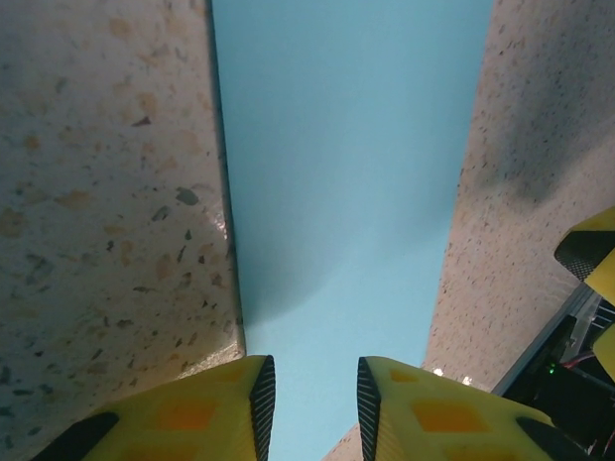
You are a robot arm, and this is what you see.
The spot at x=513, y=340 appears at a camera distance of 31.1 cm.
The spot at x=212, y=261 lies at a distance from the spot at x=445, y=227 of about 10.4 cm.
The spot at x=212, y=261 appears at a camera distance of 8.4 cm.
